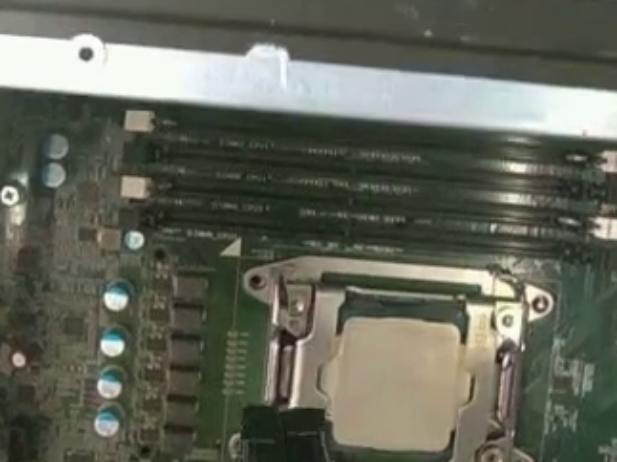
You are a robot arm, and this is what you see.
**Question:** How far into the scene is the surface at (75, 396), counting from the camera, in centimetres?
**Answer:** 25.1

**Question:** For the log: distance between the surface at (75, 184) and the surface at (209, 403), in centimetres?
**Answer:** 8.5

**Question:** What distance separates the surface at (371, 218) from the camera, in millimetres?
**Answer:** 251

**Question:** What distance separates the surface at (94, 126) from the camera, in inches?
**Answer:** 9.4

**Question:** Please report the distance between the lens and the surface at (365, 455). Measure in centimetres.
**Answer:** 25.9

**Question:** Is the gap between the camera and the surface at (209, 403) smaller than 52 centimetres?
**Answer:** yes

